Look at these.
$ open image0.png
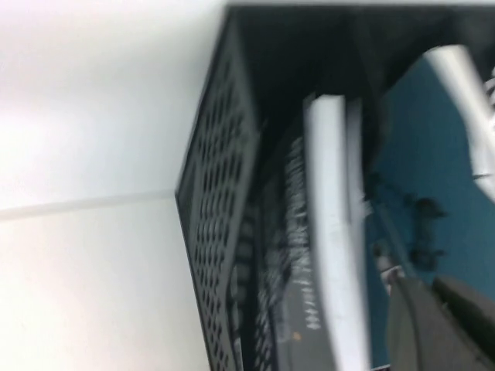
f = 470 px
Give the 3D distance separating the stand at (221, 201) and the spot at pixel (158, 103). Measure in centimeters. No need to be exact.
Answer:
Approx. 10 centimetres
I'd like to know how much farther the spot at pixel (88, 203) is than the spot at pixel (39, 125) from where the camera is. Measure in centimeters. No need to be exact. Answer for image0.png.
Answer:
Approx. 16 centimetres
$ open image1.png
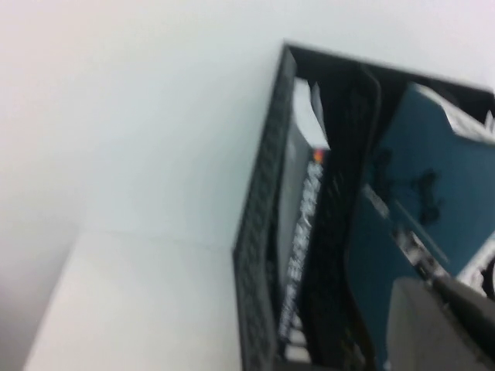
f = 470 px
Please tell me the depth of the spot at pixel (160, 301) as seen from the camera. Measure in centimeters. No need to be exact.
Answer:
Approx. 55 centimetres
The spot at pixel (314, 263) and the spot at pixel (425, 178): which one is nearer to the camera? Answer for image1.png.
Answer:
The spot at pixel (425, 178)
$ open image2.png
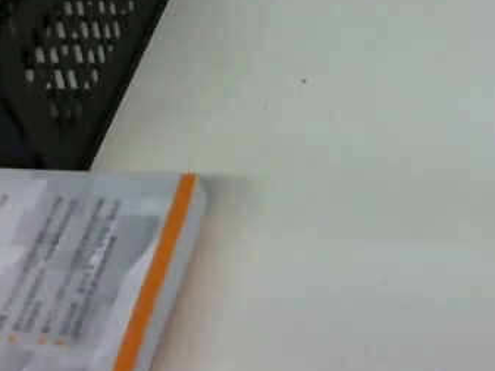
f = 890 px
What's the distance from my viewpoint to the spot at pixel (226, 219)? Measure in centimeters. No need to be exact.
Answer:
Approx. 44 centimetres
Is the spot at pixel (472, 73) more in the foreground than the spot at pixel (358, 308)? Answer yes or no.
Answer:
No
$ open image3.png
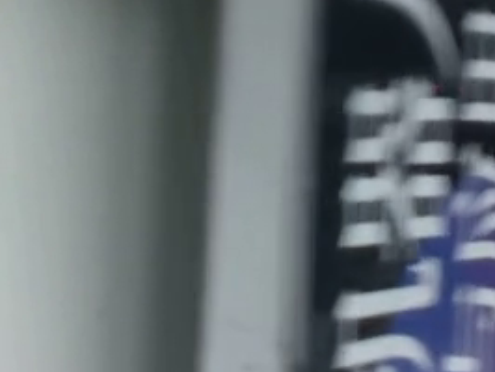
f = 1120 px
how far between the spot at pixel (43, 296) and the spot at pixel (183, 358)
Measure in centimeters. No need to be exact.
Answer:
Approx. 4 centimetres
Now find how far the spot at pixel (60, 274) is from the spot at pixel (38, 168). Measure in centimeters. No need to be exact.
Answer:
Approx. 2 centimetres
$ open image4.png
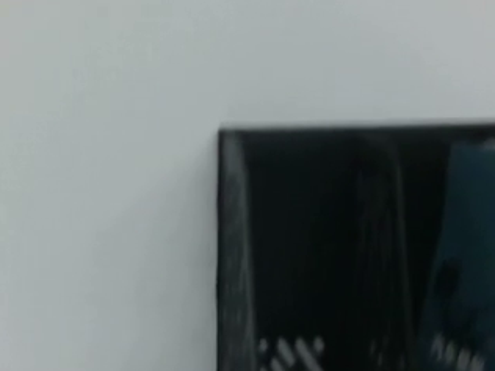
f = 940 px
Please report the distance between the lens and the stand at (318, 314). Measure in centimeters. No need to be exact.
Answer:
Approx. 59 centimetres
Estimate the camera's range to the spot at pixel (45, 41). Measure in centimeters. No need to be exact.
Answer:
Approx. 54 centimetres
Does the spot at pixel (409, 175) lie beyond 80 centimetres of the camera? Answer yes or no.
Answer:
No
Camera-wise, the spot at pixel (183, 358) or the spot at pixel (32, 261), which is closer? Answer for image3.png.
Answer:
The spot at pixel (32, 261)
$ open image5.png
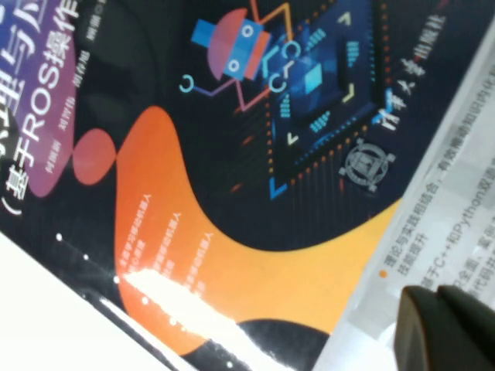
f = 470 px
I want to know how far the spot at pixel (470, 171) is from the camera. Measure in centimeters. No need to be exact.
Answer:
Approx. 16 centimetres
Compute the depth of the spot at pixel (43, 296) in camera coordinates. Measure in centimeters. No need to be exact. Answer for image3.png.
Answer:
Approx. 21 centimetres
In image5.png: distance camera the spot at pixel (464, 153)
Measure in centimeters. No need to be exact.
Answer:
Approx. 16 centimetres
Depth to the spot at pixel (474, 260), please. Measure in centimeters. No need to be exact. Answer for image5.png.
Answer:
Approx. 16 centimetres
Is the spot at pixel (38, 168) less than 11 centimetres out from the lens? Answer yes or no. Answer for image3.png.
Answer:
No
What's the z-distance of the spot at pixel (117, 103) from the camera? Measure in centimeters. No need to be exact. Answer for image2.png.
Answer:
Approx. 51 centimetres
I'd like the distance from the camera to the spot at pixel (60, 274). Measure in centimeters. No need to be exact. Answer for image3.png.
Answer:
Approx. 21 centimetres
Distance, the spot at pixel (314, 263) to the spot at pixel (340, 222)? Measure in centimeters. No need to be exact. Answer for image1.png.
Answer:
Approx. 6 centimetres
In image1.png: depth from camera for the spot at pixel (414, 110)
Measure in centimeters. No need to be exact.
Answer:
Approx. 49 centimetres
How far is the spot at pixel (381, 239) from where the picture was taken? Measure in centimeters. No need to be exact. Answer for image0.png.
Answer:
Approx. 39 centimetres
